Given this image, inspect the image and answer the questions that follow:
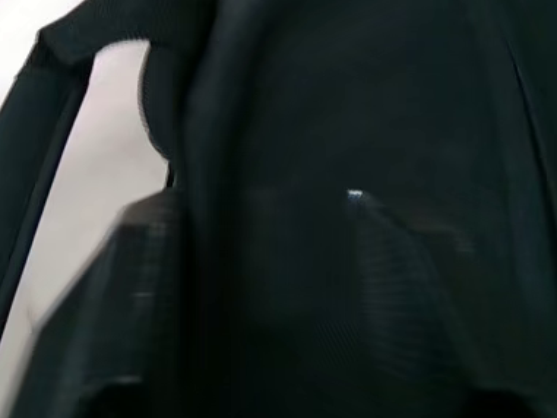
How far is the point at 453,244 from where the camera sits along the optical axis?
77 mm

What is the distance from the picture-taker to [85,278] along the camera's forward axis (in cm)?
6.9

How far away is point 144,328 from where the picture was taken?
0.063 meters

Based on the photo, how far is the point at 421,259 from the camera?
2.90 inches

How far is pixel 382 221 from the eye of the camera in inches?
3.35

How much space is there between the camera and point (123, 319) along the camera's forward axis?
6.3 centimetres

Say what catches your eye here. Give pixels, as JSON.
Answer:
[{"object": "strap handle", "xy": [46, 142]}]
